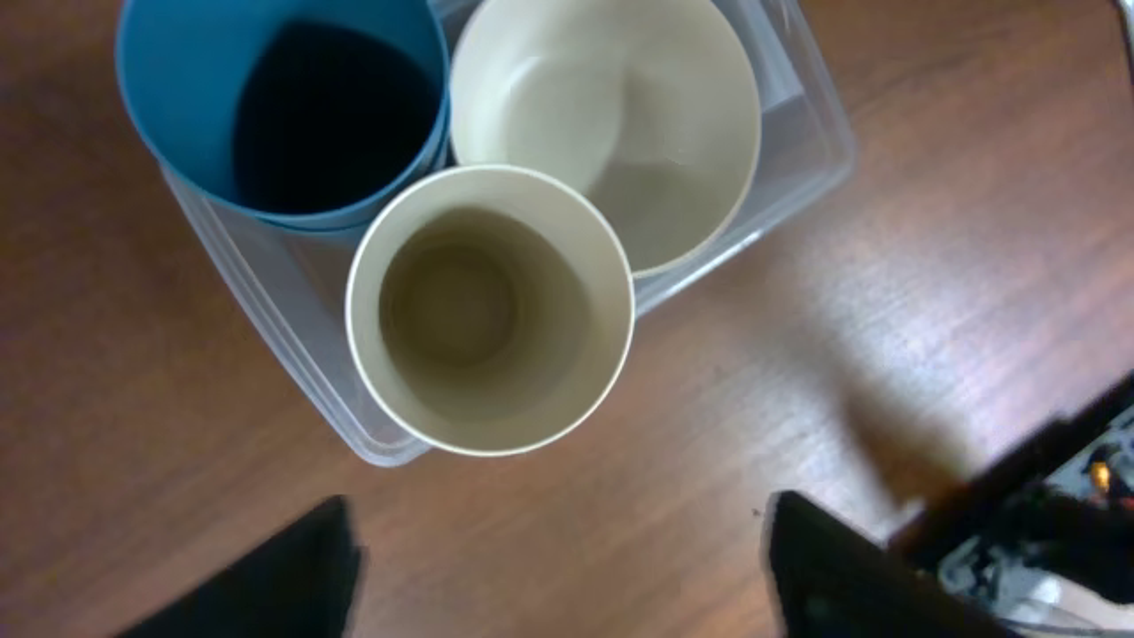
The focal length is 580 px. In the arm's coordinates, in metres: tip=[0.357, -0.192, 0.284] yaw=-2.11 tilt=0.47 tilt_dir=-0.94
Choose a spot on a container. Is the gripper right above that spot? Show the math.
Container: pixel (280, 268)
Spot straight below the gripper: (481, 360)
Gap right in the picture ≈ -0.122 m
Gap up in the picture ≈ 0.058 m
Picture right, in the arm's axes = (cos(yaw), sin(yaw)) = (cos(-2.11), sin(-2.11)) = (-0.513, -0.858)
Picture up, in the arm's axes = (-sin(yaw), cos(yaw)) = (0.858, -0.513)
Move = gap right * picture right + gap up * picture up = -0.122 * (-0.513, -0.858) + 0.058 * (0.858, -0.513) = (0.112, 0.075) m
New position = tip + move = (0.357, -0.192) + (0.112, 0.075) = (0.469, -0.117) m
Length of the move = sqrt(0.112^2 + 0.075^2) = 0.135 m
Lined up (within 0.02 m)? 0.135 >= 0.02, so no
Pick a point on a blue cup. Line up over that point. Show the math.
Blue cup: pixel (199, 45)
Spot straight below the gripper: (481, 360)
Gap right in the picture ≈ -0.098 m
Gap up in the picture ≈ 0.119 m
Picture right, in the arm's axes = (cos(yaw), sin(yaw)) = (cos(-2.11), sin(-2.11)) = (-0.513, -0.858)
Picture up, in the arm's axes = (-sin(yaw), cos(yaw)) = (0.858, -0.513)
Move = gap right * picture right + gap up * picture up = -0.098 * (-0.513, -0.858) + 0.119 * (0.858, -0.513) = (0.152, 0.023) m
New position = tip + move = (0.357, -0.192) + (0.152, 0.023) = (0.509, -0.169) m
Length of the move = sqrt(0.152^2 + 0.023^2) = 0.154 m
Lined up before the move (within 0.02 m)? 0.154 >= 0.02, so no
